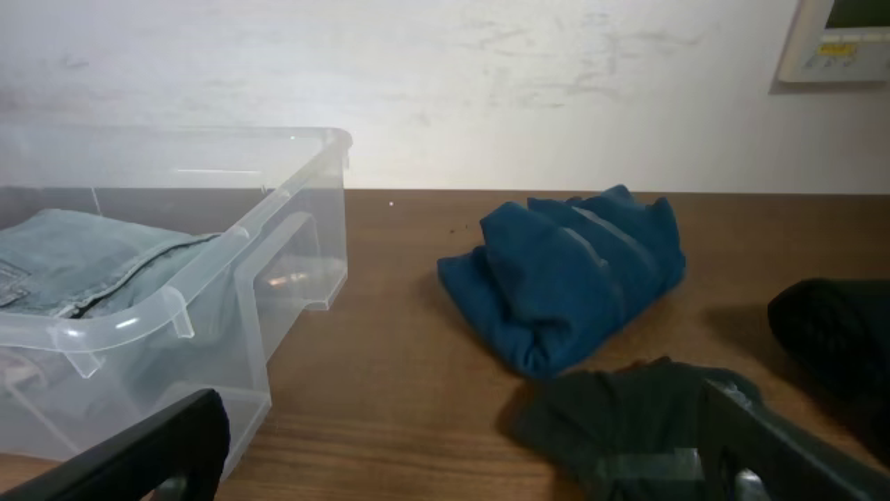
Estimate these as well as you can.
Q1. Along the approach axis only, how far from the fingertips to the black garment at (601, 418)?
A1. roughly 0.121 m

Q2. fingers to the blue garment at (579, 258) how far
A2. roughly 0.232 m

Q3. Where does the black garment at (601, 418) sit, left or right, with respect to the gripper?
A3. right

